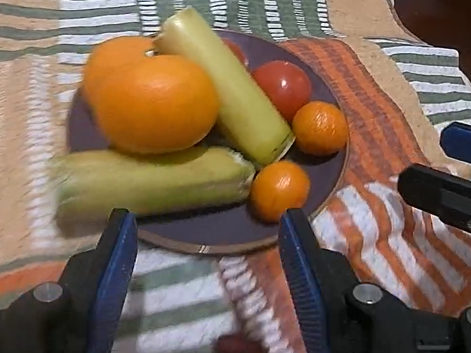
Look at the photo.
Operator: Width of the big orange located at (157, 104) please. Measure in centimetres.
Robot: 5.9 centimetres
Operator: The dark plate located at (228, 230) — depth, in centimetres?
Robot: 21.4 centimetres
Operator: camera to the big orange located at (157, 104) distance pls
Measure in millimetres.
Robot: 181 millimetres
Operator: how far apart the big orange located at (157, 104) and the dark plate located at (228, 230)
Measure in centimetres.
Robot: 8.5 centimetres
